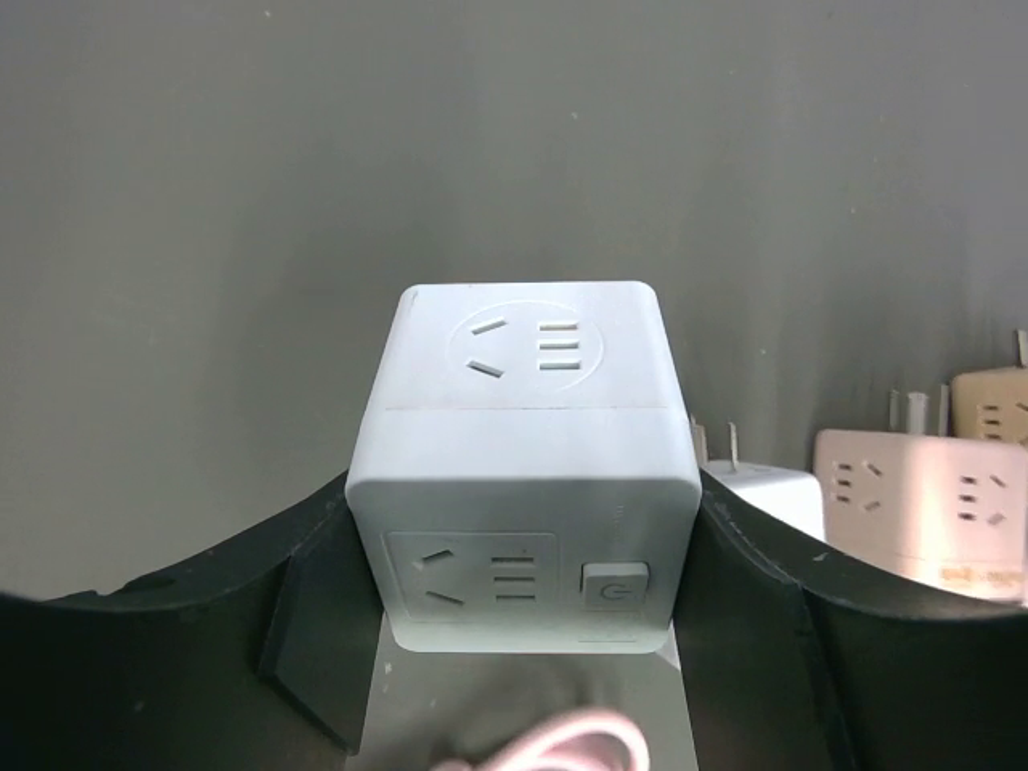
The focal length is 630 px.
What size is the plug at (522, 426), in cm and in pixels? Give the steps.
Actual span ≈ 8.0 cm
Endpoints: (522, 285), (522, 651)
Span in pixels = 651 - 285 = 366 px
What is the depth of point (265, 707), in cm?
7.5
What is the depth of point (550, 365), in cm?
12.4
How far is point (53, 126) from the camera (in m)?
0.189
